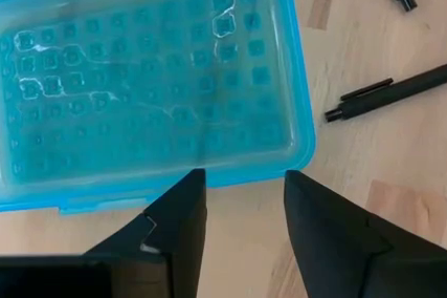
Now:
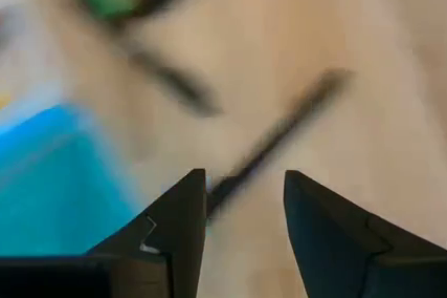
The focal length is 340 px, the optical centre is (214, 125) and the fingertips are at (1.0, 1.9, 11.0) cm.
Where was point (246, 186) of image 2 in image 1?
[413, 100]
